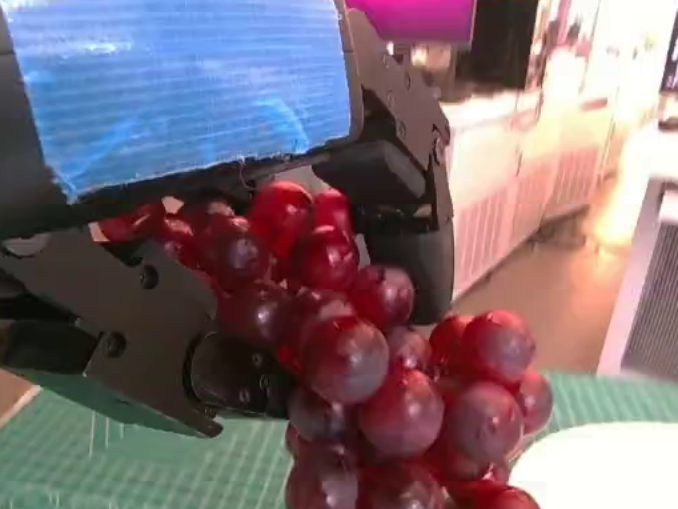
Say the depth of the surface at (44, 452). In millimeters, please. A rough figure will do. Number only.
309

Tell me the distance from the camera to the surface at (644, 157). In millimeters, please. A rough figure will do. Number only.
1062

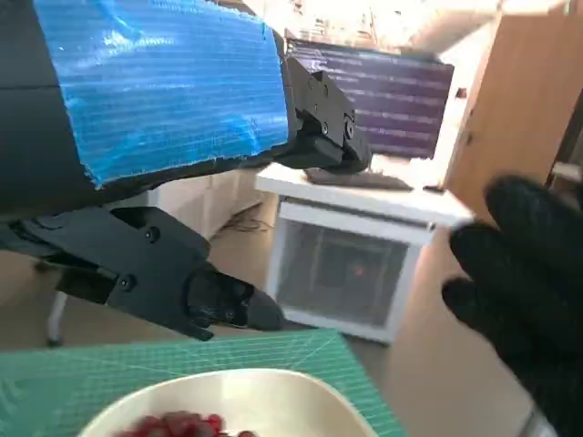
Say the depth of the surface at (260, 205). In millimeters, please. A rough figure will do. Number only.
3630

Tell me the distance from the camera to the surface at (399, 289). In millimeters, please. A rough figure will do. Number only.
1654

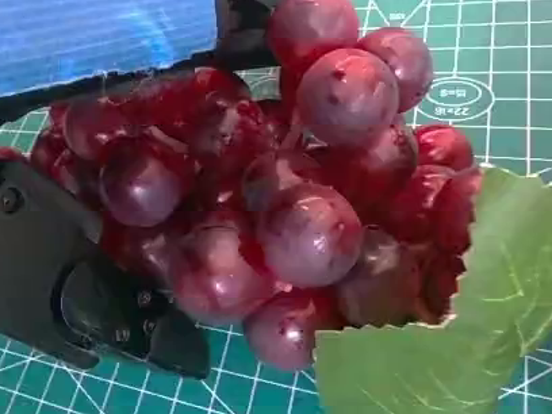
Say the depth of the surface at (456, 20). In millimeters, please. A rough figure will do. Number only.
174

Tell me the distance from the camera to the surface at (48, 374). In millimeters, please. A rough figure will do. Number only.
154

